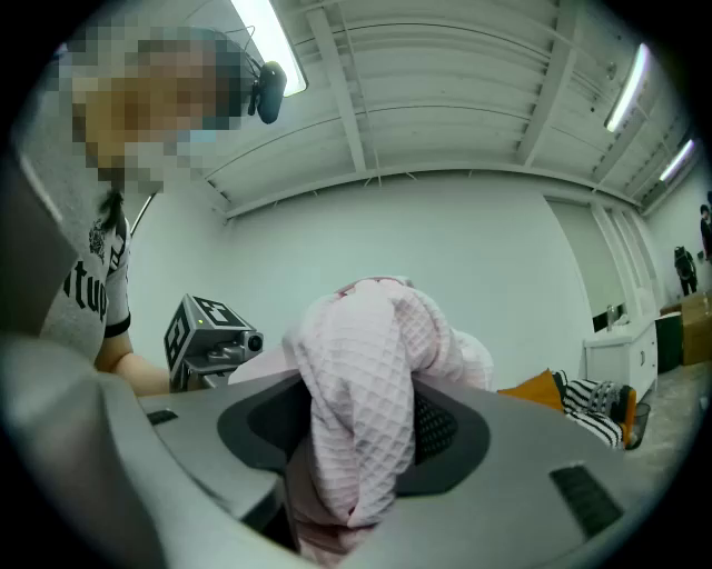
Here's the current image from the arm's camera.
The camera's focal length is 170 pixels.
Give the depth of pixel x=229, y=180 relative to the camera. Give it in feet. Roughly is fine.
I'd estimate 5 ft.
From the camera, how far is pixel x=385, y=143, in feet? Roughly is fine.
5 ft from the camera.
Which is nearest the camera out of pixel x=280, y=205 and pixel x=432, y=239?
Pixel x=432, y=239 is nearer.
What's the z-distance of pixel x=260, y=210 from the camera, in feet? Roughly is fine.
Maybe 6 ft.
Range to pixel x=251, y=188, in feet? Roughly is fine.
I'd estimate 6 ft.
